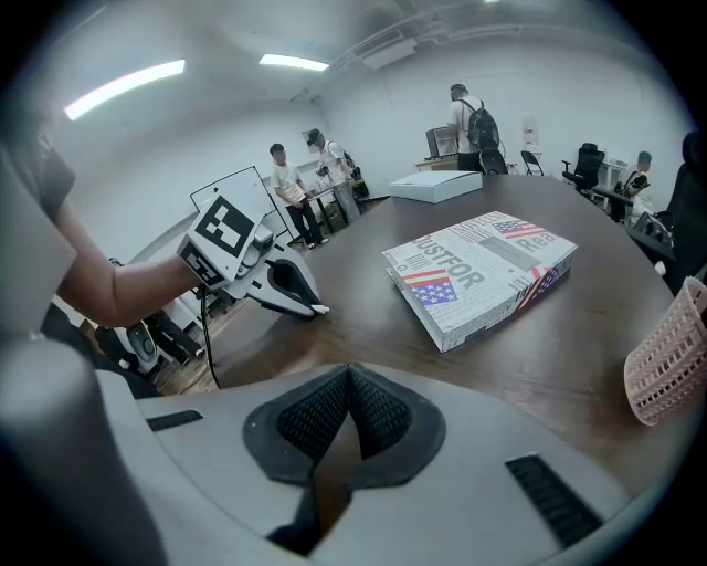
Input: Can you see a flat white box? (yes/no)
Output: Yes.
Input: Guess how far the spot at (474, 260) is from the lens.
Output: 18.2 cm.
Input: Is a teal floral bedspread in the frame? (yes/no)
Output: No.
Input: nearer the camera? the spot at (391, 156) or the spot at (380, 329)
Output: The spot at (380, 329).
